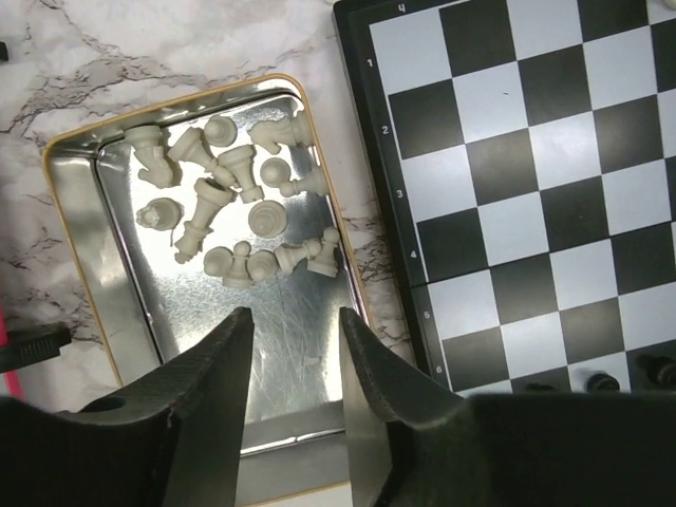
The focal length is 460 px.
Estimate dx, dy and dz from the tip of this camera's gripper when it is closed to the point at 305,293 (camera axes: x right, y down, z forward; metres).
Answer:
(-0.004, 0.001, 0.102)

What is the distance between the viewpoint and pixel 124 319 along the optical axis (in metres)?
0.23

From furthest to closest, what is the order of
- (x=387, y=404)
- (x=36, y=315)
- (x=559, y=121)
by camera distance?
(x=36, y=315) → (x=559, y=121) → (x=387, y=404)

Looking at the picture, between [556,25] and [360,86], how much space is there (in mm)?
96

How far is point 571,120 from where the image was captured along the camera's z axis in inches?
8.97

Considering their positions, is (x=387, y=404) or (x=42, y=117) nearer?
(x=387, y=404)

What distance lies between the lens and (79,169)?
21.9cm

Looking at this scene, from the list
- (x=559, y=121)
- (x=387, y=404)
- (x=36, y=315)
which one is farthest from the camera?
(x=36, y=315)

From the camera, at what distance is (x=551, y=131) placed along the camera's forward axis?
22.8 centimetres

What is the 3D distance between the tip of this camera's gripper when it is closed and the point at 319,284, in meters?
0.10

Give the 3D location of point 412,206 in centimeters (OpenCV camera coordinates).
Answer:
(3.7, -2.4, 23.2)

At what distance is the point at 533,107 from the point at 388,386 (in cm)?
19.1

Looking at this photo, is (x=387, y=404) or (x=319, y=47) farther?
(x=319, y=47)

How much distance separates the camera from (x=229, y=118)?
22.7 cm

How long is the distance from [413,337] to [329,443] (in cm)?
7.7

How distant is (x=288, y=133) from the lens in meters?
0.22

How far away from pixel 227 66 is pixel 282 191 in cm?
7.0

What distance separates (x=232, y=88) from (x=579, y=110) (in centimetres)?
16.5

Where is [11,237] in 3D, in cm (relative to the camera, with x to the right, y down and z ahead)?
(-17.8, -0.9, 23.9)

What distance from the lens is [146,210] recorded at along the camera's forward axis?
21.5 centimetres

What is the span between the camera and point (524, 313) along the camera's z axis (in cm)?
24.5

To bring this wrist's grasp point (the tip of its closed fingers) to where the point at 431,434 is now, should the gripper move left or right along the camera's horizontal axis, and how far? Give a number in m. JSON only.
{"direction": "right", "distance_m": 0.022}

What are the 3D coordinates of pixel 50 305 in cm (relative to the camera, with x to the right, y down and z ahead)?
(-16.1, 2.9, 24.7)

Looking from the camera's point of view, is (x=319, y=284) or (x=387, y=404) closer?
(x=387, y=404)

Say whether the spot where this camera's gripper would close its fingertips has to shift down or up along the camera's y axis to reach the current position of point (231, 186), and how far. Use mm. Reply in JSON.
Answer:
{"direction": "up", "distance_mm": 55}

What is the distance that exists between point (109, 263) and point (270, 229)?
0.08m

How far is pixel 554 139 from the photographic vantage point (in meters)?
0.23
